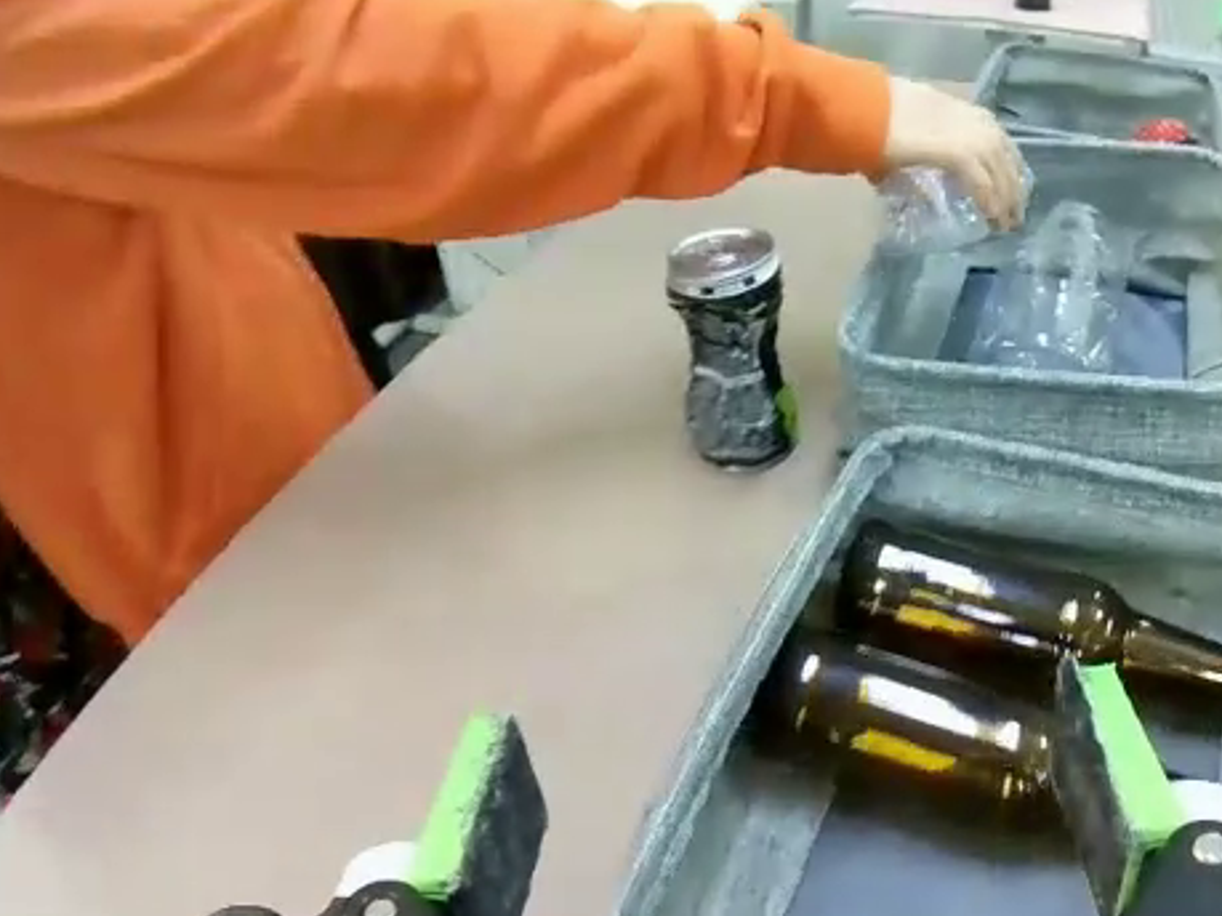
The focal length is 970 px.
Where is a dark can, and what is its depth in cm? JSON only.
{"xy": [725, 272], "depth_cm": 45.3}
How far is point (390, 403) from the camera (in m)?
0.612
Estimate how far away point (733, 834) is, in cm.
35.1
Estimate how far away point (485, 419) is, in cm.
59.2
